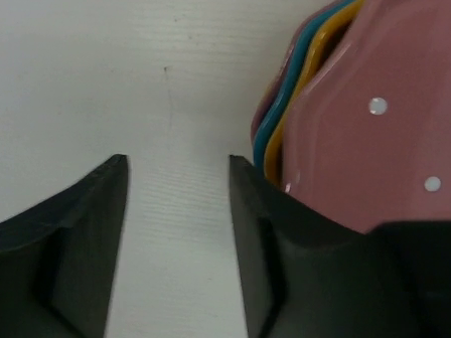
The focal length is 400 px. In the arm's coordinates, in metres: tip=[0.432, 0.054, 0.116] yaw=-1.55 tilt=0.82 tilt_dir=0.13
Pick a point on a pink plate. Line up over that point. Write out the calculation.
Pink plate: at (398, 134)
Going straight down, the gripper lands at: (206, 133)
Error right in the picture ~ 0.078 m
Error up in the picture ~ 0.011 m
Picture right, in the arm's axes = (cos(yaw), sin(yaw)) = (cos(-1.55), sin(-1.55)) = (0.021, -1.000)
Picture up, in the arm's axes = (-sin(yaw), cos(yaw)) = (1.000, 0.021)
Move = error right * picture right + error up * picture up = 0.078 * (0.021, -1.000) + 0.011 * (1.000, 0.021) = (0.013, -0.078) m
Goal = tip + move = (0.432, 0.054) + (0.013, -0.078) = (0.445, -0.024) m
Length of the move = sqrt(0.013**2 + (-0.078)**2) = 0.079 m
Already lined up (within 0.02 m)? 0.079 >= 0.02, so no
